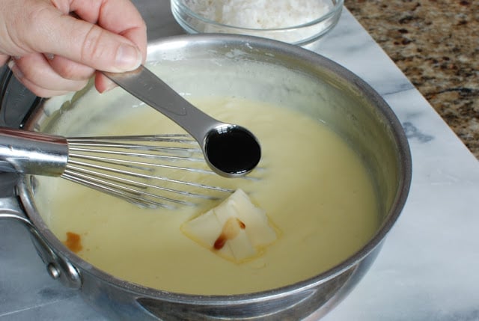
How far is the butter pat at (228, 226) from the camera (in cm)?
53.1
